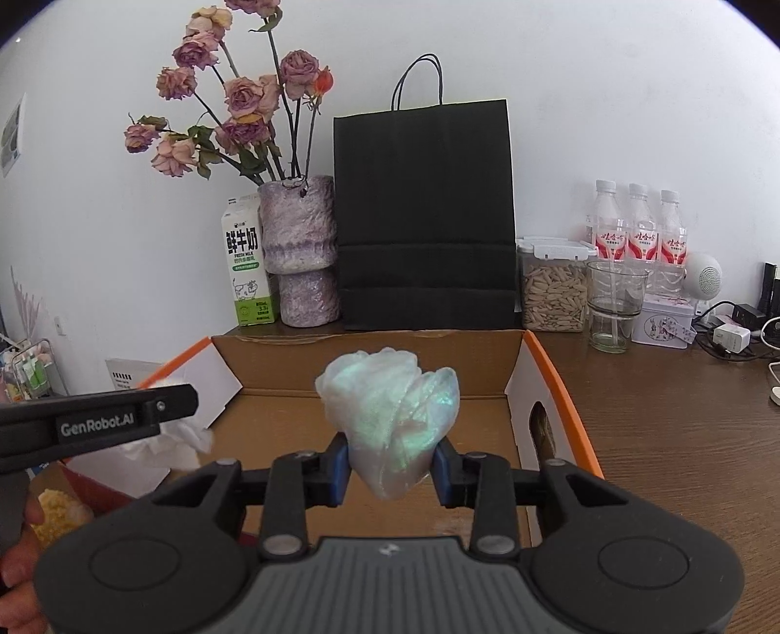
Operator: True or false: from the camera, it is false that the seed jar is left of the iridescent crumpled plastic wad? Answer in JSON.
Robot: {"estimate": "true"}
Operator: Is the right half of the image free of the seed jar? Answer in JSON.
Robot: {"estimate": "no"}
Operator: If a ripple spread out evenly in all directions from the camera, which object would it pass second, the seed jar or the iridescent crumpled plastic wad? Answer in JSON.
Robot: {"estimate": "the seed jar"}
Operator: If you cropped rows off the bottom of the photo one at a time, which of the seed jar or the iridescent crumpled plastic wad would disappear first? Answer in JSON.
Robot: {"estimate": "the iridescent crumpled plastic wad"}
